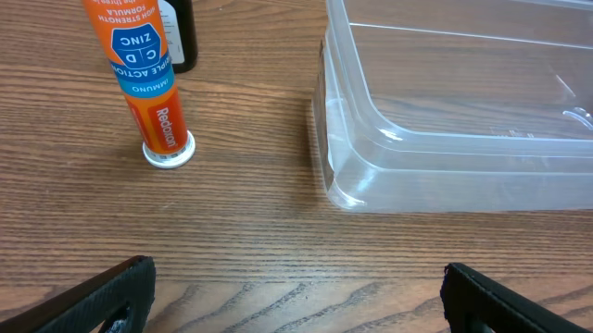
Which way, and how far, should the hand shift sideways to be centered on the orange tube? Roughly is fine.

Left 7 centimetres

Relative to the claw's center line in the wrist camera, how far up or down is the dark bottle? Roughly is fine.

Up 6 centimetres

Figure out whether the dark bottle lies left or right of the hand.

Left

